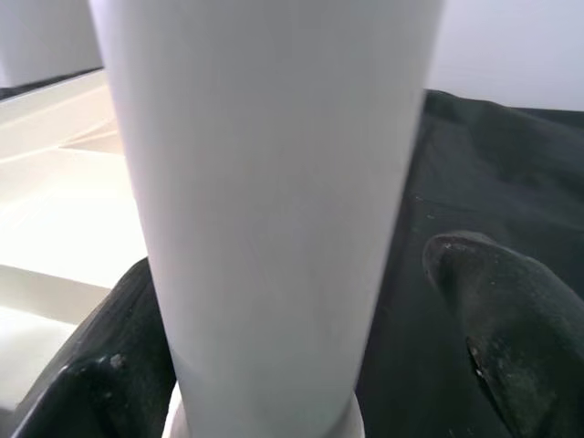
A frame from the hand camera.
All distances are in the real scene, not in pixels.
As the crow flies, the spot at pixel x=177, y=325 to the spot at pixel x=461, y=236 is six centimetres.
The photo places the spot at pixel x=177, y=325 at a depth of six centimetres.
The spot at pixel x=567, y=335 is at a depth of six centimetres.
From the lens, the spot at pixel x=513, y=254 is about seven centimetres away.
